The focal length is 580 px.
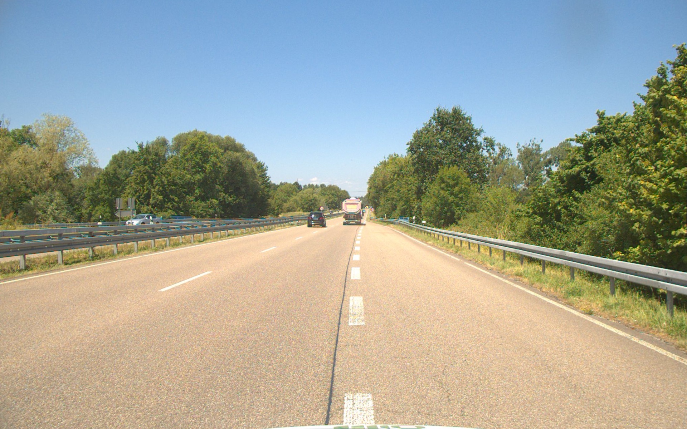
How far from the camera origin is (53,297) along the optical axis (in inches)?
408

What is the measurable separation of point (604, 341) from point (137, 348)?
5.60 metres

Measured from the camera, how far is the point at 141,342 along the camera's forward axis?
6887mm

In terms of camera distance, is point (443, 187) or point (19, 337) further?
point (443, 187)

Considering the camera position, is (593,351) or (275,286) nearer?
(593,351)

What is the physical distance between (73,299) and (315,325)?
16.1 ft

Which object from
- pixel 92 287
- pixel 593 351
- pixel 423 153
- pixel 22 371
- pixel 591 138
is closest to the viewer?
pixel 22 371

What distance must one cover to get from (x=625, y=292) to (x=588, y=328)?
13.7 ft

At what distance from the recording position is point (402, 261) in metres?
19.1

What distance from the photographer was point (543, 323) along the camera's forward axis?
8304 millimetres

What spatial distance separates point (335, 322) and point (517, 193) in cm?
2572

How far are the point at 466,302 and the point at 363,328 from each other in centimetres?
317

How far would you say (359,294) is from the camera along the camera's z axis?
11124mm

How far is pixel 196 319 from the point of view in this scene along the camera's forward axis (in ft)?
27.3

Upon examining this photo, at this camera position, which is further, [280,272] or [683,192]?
[280,272]

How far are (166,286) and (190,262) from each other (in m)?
5.97

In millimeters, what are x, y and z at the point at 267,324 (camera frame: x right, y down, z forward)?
(-1137, 1505, 8071)

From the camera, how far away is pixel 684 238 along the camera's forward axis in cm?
960

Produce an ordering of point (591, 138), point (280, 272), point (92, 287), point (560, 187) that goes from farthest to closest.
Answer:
point (560, 187)
point (591, 138)
point (280, 272)
point (92, 287)

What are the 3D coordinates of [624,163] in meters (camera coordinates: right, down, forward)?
(6.03, -0.99, 12.66)

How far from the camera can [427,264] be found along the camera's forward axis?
59.6 feet

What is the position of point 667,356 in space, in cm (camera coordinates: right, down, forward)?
(355, 155, 645)

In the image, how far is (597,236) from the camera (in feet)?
47.7
